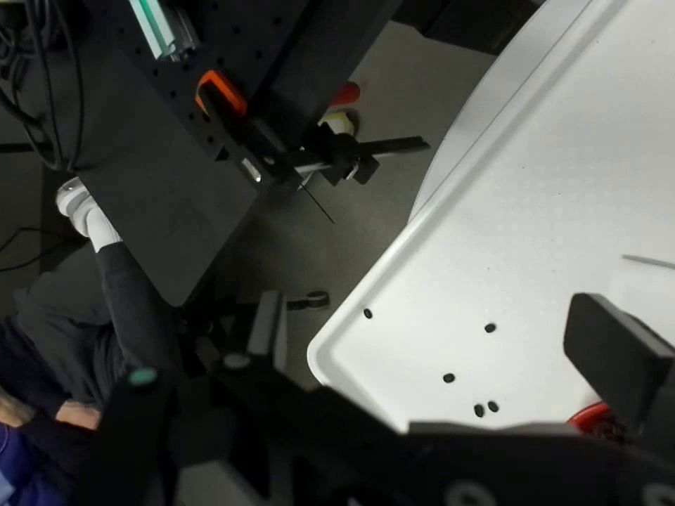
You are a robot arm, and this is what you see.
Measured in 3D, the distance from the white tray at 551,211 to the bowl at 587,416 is 17 cm.
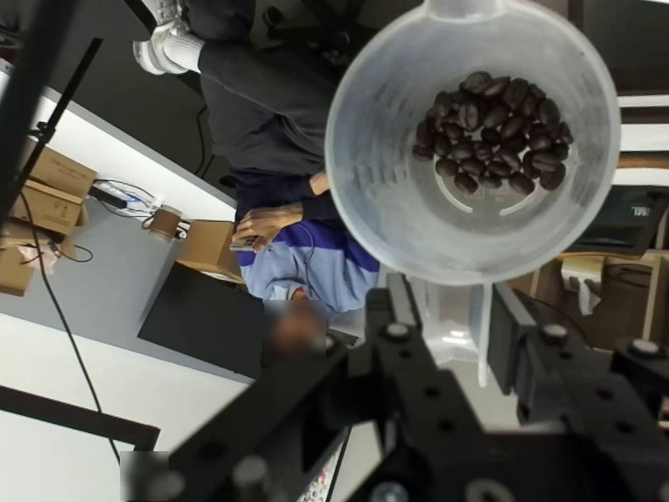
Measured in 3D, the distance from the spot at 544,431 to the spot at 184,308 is 221 cm.
